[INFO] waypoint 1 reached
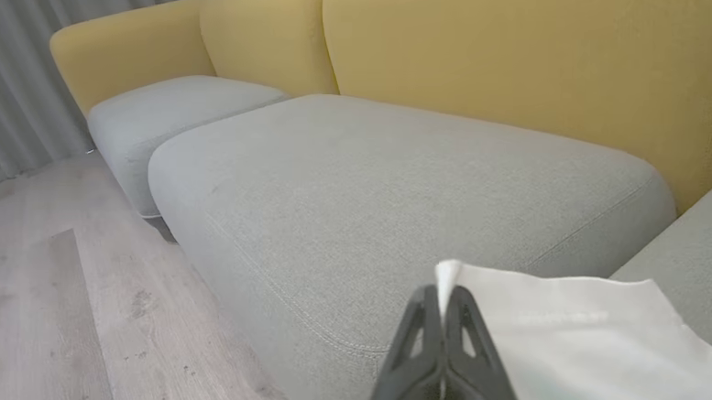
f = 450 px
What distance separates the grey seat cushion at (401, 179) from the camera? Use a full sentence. Looking through the camera, the grey seat cushion at (401, 179) is about 26.2 in away.
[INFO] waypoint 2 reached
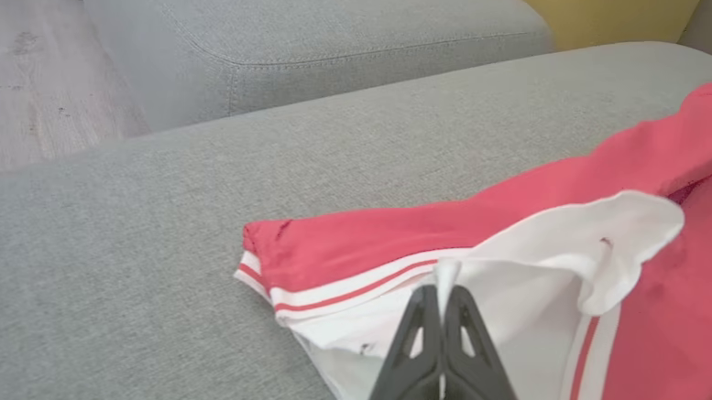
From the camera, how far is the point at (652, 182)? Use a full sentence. The distance between the lens and the point at (652, 182) is 9.4 in.
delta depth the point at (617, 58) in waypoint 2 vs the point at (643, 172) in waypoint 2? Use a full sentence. From the camera, the point at (617, 58) in waypoint 2 is more distant than the point at (643, 172) in waypoint 2 by 9.3 in.
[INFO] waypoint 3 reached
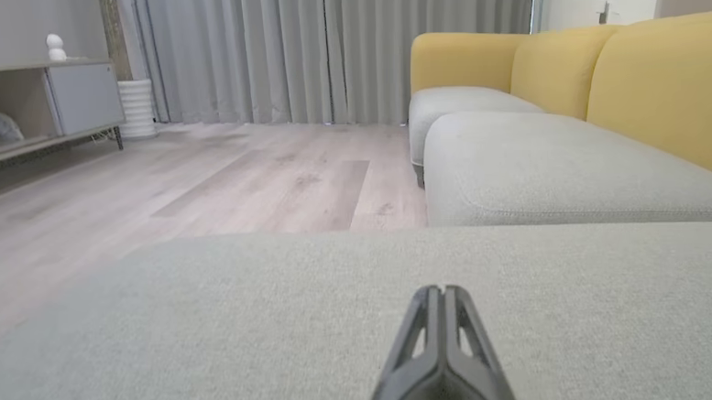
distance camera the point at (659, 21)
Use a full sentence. By my estimate, the point at (659, 21) is 50.0 in from the camera.
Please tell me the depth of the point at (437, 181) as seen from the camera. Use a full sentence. The z-distance from the camera to the point at (437, 181) is 42.6 in.
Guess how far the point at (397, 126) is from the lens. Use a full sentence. The point at (397, 126) lies at roughly 140.1 in from the camera.
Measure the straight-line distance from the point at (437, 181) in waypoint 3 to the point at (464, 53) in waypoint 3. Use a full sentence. The estimated distance from the point at (464, 53) in waypoint 3 to the point at (437, 181) in waypoint 3 is 75.5 in.
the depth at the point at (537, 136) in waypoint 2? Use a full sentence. The point at (537, 136) in waypoint 2 appears at a camera distance of 12.8 in.
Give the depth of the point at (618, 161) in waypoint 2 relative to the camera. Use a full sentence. Looking through the camera, the point at (618, 161) in waypoint 2 is about 10.0 in away.
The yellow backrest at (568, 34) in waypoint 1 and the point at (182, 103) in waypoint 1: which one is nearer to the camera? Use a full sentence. Weighing the yellow backrest at (568, 34) in waypoint 1 against the point at (182, 103) in waypoint 1 for camera distance, the nearer is the yellow backrest at (568, 34) in waypoint 1.
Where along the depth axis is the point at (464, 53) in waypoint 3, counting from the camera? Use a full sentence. The camera is separated from the point at (464, 53) in waypoint 3 by 108.2 in.
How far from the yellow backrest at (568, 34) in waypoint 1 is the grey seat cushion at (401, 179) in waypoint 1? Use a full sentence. A straight line from the grey seat cushion at (401, 179) in waypoint 1 to the yellow backrest at (568, 34) in waypoint 1 would be 14.6 in long.
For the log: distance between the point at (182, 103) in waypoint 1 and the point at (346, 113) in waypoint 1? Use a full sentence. The estimated distance from the point at (346, 113) in waypoint 1 to the point at (182, 103) in waypoint 1 is 31.8 in.
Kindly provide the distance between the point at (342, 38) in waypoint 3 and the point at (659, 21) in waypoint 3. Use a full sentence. From the point at (342, 38) in waypoint 3 to the point at (659, 21) in waypoint 3 it is 103.6 in.
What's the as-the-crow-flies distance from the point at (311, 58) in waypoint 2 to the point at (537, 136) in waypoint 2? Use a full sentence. The vector from the point at (311, 58) in waypoint 2 to the point at (537, 136) in waypoint 2 has a length of 11.1 in.
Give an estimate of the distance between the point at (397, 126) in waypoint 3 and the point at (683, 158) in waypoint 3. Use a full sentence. The segment joining the point at (397, 126) in waypoint 3 and the point at (683, 158) in waypoint 3 has a length of 104.7 in.
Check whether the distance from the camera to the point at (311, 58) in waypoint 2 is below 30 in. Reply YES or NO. YES
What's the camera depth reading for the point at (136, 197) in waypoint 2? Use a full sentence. In camera coordinates, the point at (136, 197) in waypoint 2 has a depth of 10.6 in.
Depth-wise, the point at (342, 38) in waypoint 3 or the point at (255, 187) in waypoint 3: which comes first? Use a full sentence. Looking at the point at (342, 38) in waypoint 3 and the point at (255, 187) in waypoint 3, the camera sits closer to the point at (255, 187) in waypoint 3.
